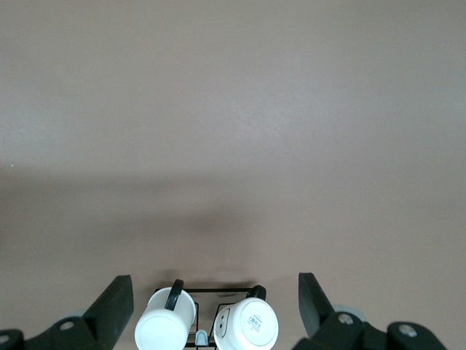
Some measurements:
Which way and how far, on each of its three axes, should the hand travel to reach the white mug at column 167, row 319?
(A) right by 94 mm, up by 202 mm and forward by 265 mm (B) right by 94 mm, down by 202 mm and forward by 265 mm (C) left by 94 mm, down by 202 mm and forward by 265 mm (D) left by 94 mm, up by 202 mm and forward by 265 mm
Answer:
(C)
